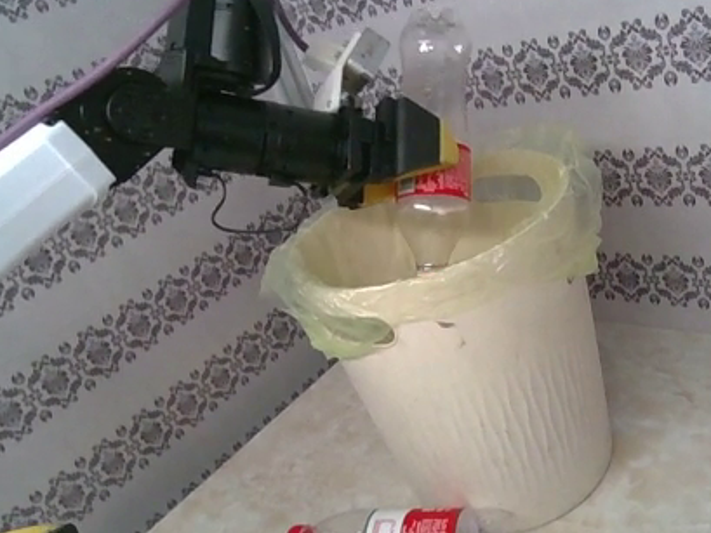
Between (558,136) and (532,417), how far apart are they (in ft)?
0.83

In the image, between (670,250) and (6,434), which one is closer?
(670,250)

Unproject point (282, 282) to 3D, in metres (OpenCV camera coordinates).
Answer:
(-0.060, 0.014, 0.585)

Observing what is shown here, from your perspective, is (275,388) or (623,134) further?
(275,388)

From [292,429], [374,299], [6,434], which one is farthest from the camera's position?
[292,429]

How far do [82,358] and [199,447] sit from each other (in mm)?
211

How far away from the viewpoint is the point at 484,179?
710 mm

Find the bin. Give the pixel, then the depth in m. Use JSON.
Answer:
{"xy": [470, 381], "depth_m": 0.539}

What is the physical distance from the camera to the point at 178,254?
934 mm

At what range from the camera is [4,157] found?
424 mm

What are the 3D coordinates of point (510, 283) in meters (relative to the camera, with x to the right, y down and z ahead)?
(0.116, 0.013, 0.503)

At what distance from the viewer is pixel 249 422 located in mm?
1021

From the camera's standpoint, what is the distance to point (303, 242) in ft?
2.17

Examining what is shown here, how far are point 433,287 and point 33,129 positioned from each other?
27.5 cm

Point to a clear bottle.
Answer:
[431, 65]

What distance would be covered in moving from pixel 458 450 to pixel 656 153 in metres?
0.39

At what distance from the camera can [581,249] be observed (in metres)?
0.55

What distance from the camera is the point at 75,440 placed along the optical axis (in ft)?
2.80

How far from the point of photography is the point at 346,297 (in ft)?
1.71
